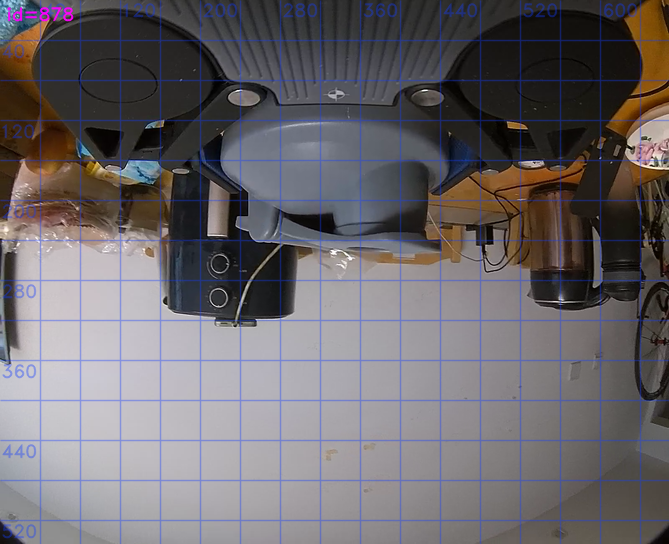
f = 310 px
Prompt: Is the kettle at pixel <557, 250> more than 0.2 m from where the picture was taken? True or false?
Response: true

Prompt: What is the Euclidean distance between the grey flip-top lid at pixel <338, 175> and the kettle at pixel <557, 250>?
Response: approx. 0.65 m

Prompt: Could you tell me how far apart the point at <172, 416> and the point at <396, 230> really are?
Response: approx. 1.11 m

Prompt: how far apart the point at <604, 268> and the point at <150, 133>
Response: approx. 0.54 m

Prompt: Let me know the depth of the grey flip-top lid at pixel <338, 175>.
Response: approx. 0.09 m

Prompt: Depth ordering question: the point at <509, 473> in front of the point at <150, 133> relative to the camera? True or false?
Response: false

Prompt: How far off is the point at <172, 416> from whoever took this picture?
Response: approx. 0.87 m

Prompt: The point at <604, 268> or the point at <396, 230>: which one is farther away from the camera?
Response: the point at <604, 268>

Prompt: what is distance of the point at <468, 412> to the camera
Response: approx. 1.03 m

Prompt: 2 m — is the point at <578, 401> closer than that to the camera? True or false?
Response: true

